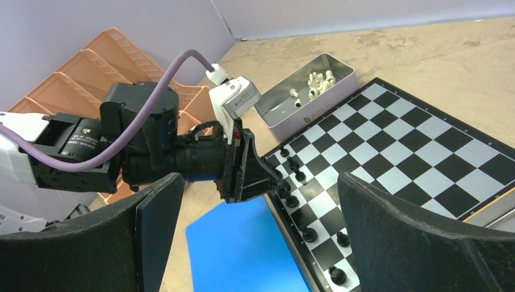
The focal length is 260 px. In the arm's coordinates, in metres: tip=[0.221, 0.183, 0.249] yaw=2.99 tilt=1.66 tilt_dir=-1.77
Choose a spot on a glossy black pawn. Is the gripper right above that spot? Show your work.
Glossy black pawn: at (338, 277)
Spot straight below the gripper: (351, 285)
Offset right in the image: about -0.013 m
Offset up in the image: about 0.012 m
Image right, in the arm's axes = (cos(yaw), sin(yaw)) = (cos(2.99), sin(2.99)) = (-0.989, 0.151)
Image up, in the arm's axes = (-sin(yaw), cos(yaw)) = (-0.151, -0.989)
Move = offset right * image right + offset up * image up = -0.013 * (-0.989, 0.151) + 0.012 * (-0.151, -0.989) = (0.011, -0.014) m
New position = tip + move = (0.221, 0.183) + (0.011, -0.014) = (0.232, 0.169) m
Distance to move = sqrt(0.011^2 + (-0.014)^2) = 0.018 m
Lined up (within 0.02 m)? 0.018 < 0.02, so yes
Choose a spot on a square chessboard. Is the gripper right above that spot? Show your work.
Square chessboard: at (385, 139)
Spot straight below the gripper: (351, 285)
Offset right in the image: about 0.094 m
Offset up in the image: about 0.190 m
Image right, in the arm's axes = (cos(yaw), sin(yaw)) = (cos(2.99), sin(2.99)) = (-0.989, 0.151)
Image up, in the arm's axes = (-sin(yaw), cos(yaw)) = (-0.151, -0.989)
Move = offset right * image right + offset up * image up = 0.094 * (-0.989, 0.151) + 0.190 * (-0.151, -0.989) = (-0.122, -0.174) m
New position = tip + move = (0.221, 0.183) + (-0.122, -0.174) = (0.099, 0.009) m
Distance to move = sqrt((-0.122)^2 + (-0.174)^2) = 0.213 m
Lined up (within 0.02 m)? 0.213 >= 0.02, so no
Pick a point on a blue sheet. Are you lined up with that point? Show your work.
Blue sheet: at (242, 261)
Spot straight below the gripper: (351, 285)
Offset right in the image: about -0.151 m
Offset up in the image: about 0.059 m
Image right, in the arm's axes = (cos(yaw), sin(yaw)) = (cos(2.99), sin(2.99)) = (-0.989, 0.151)
Image up, in the arm's axes = (-sin(yaw), cos(yaw)) = (-0.151, -0.989)
Move = offset right * image right + offset up * image up = -0.151 * (-0.989, 0.151) + 0.059 * (-0.151, -0.989) = (0.140, -0.081) m
New position = tip + move = (0.221, 0.183) + (0.140, -0.081) = (0.361, 0.102) m
Distance to move = sqrt(0.140^2 + (-0.081)^2) = 0.162 m
Lined up (within 0.02 m)? 0.162 >= 0.02, so no
